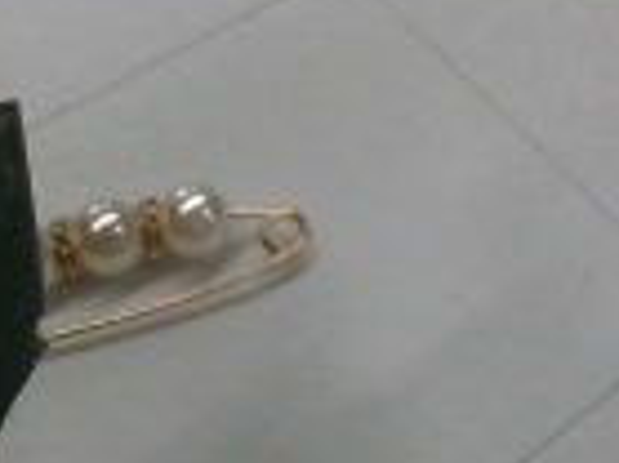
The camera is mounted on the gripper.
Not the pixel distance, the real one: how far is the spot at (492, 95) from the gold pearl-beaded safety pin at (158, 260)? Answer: approx. 0.065 m
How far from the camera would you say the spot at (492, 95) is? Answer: approx. 0.170 m
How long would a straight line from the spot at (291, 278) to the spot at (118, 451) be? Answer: approx. 0.037 m
